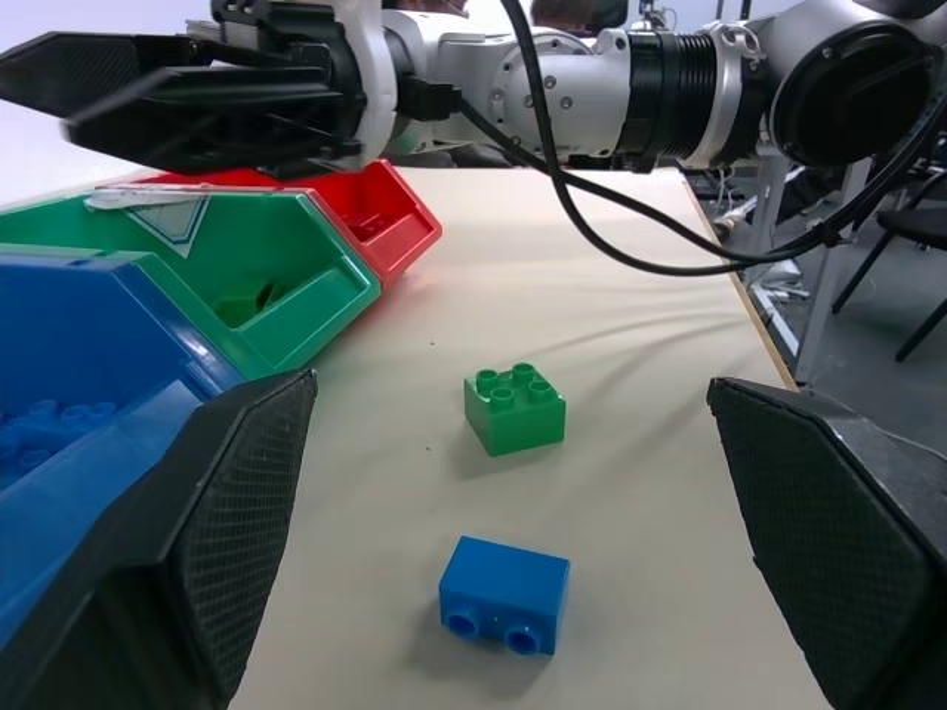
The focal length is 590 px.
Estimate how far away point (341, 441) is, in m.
0.241
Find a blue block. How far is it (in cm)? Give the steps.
Position in the image: (500, 592)
Edges: (440, 582), (561, 610)
Span in the image = sqrt((561 - 440)^2 + (610 - 582)^2) = 124 px
Physical span: about 3.2 cm
Distance from the camera = focal length * physical span / span in the image = 590 * 3.2 / 124 = 15.2 cm
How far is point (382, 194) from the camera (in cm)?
41.3
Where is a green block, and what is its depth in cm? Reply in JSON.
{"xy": [514, 410], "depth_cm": 22.6}
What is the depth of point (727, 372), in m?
0.281
